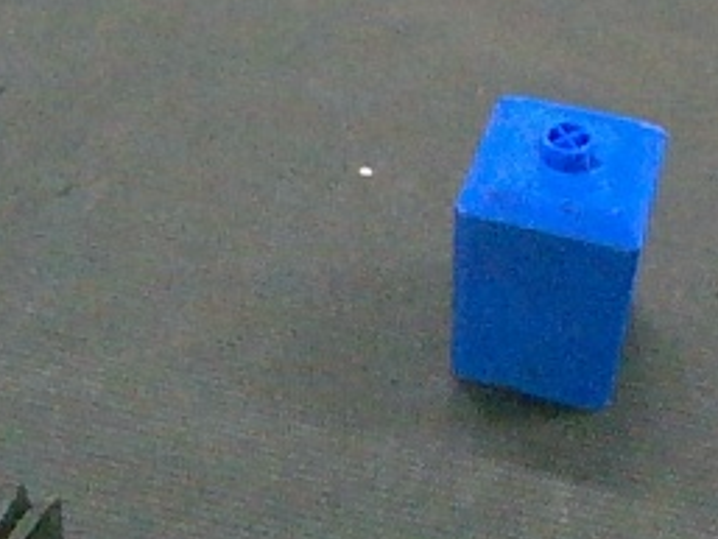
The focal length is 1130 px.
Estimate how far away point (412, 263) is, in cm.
35.3
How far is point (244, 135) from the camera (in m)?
0.40
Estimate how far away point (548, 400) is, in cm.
31.4
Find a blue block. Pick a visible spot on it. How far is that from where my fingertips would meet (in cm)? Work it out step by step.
Where the fingertips would meet: pixel (530, 491), depth ≈ 10.0 cm
Blue block: pixel (560, 191), depth ≈ 27.7 cm
Ahead = object depth - fingertip depth = 27.7 - 10.0 = 17.7 cm
Right of the fingertips ≈ 2.2 cm
Down from the fingertips ≈ -3.4 cm
Straight-line distance = √(ahead² + right² + down²) = √(17.7² + 2.2² + (-3.4)²) = 18.2 cm
